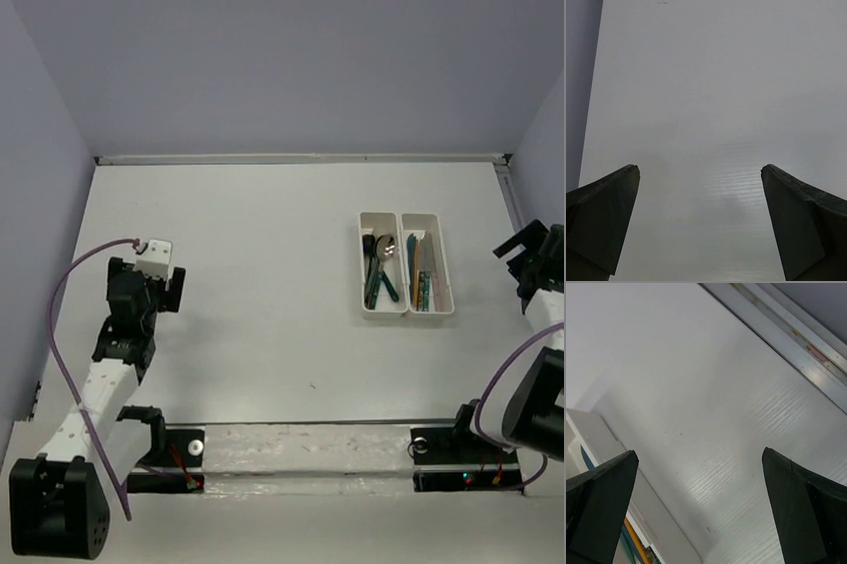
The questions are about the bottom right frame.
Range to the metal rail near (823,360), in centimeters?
23 centimeters
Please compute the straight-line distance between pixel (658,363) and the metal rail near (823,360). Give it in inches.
8 inches
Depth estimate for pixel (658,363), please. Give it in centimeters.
30 centimeters
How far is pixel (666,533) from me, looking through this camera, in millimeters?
255 millimeters
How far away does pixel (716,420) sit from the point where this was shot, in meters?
0.27 meters
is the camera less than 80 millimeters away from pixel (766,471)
no
